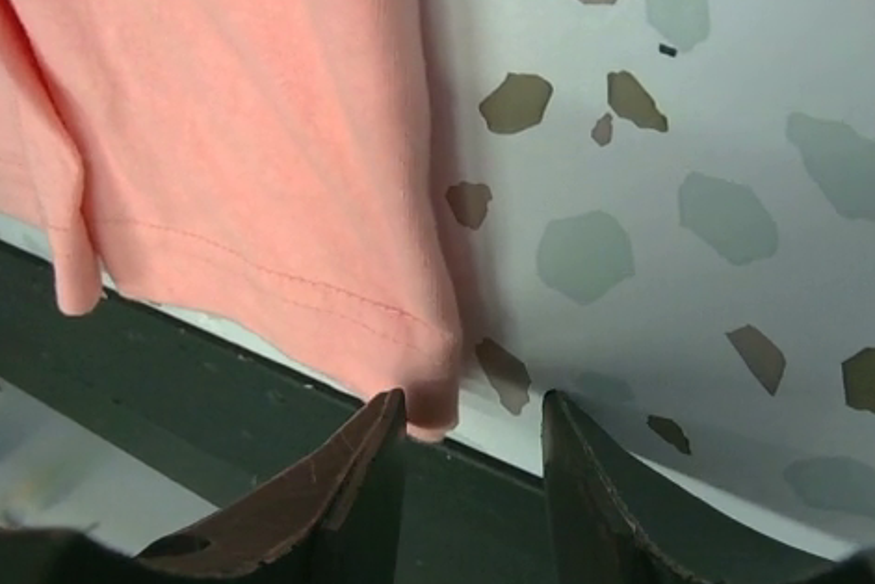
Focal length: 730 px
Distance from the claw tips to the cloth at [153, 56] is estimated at 91 millimeters.
